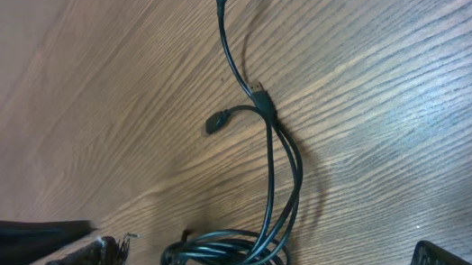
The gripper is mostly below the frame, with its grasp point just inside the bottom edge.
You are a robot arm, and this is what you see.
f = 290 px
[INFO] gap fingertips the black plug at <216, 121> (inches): 9.4
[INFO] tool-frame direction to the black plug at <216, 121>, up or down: down
